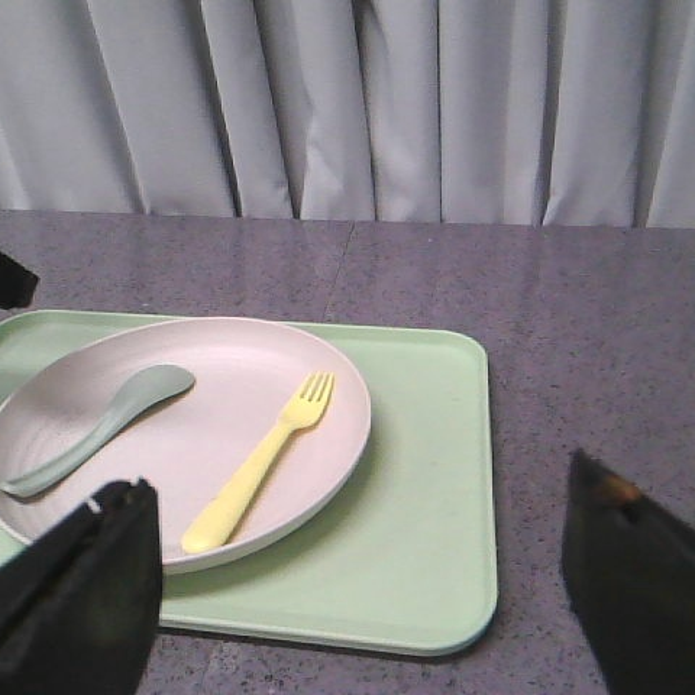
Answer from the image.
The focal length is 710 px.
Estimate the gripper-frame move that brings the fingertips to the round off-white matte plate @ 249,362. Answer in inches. left 2.8 in, down 5.1 in and forward 14.5 in
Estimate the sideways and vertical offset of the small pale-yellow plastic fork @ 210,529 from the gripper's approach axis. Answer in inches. left 2.9 in and down 6.2 in
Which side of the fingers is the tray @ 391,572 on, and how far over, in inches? right 0.8 in
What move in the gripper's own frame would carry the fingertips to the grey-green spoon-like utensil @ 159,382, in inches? left 5.1 in, down 5.1 in and forward 13.3 in
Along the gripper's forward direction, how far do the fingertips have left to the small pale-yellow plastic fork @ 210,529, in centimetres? roughly 21.5 cm
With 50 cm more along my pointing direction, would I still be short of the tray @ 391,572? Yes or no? no
